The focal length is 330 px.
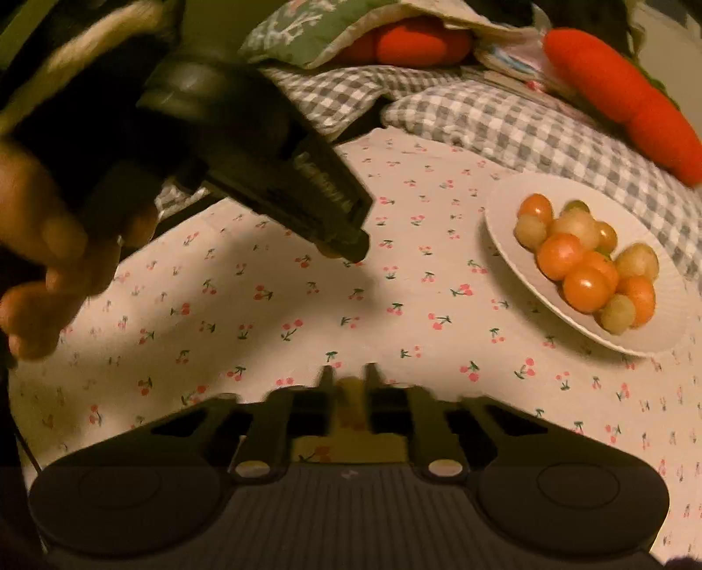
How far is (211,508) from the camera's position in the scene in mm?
42

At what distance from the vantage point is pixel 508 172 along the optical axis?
344 mm

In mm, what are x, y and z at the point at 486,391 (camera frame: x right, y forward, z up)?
(85, 183, -58)

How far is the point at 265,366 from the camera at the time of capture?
0.20 meters

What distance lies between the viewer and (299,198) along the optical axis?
84 mm

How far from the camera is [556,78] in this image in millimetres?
396

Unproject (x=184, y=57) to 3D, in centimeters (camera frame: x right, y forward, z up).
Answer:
(-3.6, 5.0, 5.3)

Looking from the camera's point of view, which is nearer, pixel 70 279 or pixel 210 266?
pixel 70 279

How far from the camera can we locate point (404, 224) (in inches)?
11.21

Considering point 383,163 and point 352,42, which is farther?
point 352,42

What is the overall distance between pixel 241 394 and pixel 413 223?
20.1 cm

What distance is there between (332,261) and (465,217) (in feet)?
0.44

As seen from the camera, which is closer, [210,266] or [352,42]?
[210,266]

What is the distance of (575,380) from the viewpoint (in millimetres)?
179

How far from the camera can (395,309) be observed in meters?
0.23

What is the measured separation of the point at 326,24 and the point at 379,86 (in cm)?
15.6

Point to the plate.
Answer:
(658, 338)

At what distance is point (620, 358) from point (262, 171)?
0.27 m
